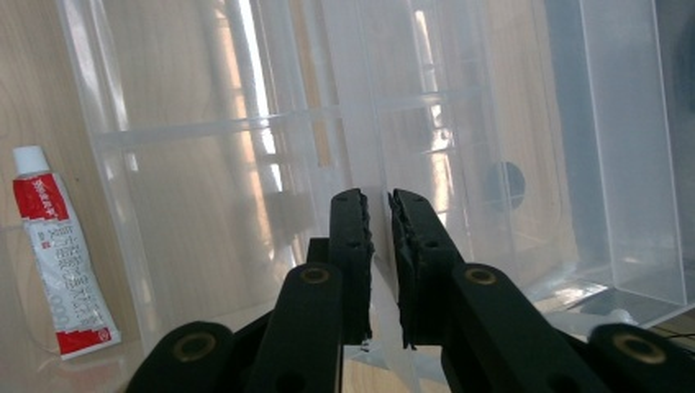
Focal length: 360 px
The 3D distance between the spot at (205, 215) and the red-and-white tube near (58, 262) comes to 91 mm.
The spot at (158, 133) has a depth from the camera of 251 mm.
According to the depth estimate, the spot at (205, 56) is 262 mm from the camera.
